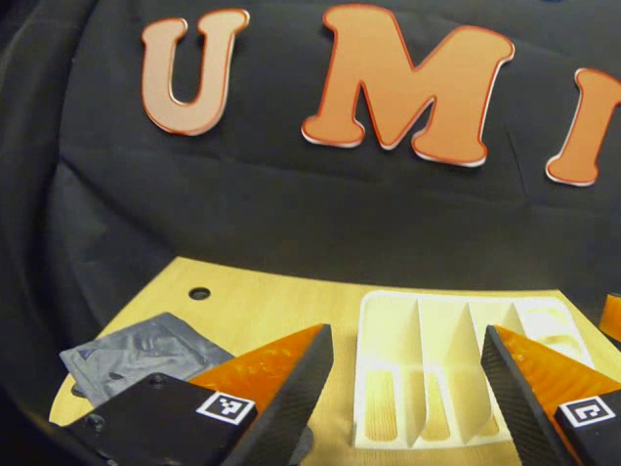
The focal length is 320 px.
### Has pixel (x=198, y=255) got more than 60 cm of space between it and the camera?
yep

### Work out whether pixel (x=302, y=282) or pixel (x=290, y=18) is the more distant one. Answer in a sentence.
Pixel (x=302, y=282) is the farther one.

### How far apart, point to point, are pixel (x=525, y=253) and pixel (x=403, y=8)? Tell me briefly.
Just about 67.7 cm.

### Which one is less deep in the scene, pixel (x=330, y=306) or pixel (x=403, y=8)? Tell me briefly.
Pixel (x=403, y=8), I think.

### How much distance separates the camera from pixel (x=525, y=253)? Answer in a sentence.
That's 62.4 cm.

### How far away does pixel (x=446, y=61) sit from the point where this was shot? Tell me briefly.
Depth: 42.9 cm.

### How far from pixel (x=290, y=18) is pixel (x=446, y=61)? Tell me briefly.
Best guess: 29.9 cm.

